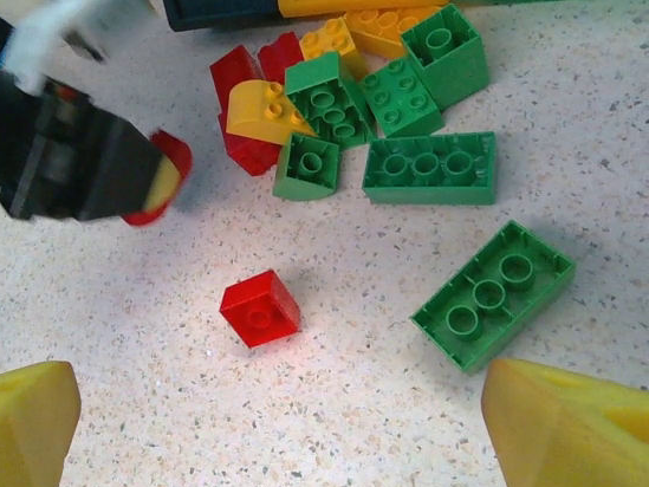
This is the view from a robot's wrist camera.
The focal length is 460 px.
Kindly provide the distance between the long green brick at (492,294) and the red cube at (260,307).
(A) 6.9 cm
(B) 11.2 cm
(B)

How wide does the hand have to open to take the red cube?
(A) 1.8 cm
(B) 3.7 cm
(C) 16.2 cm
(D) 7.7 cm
(B)

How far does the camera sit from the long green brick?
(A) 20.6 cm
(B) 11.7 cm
(A)

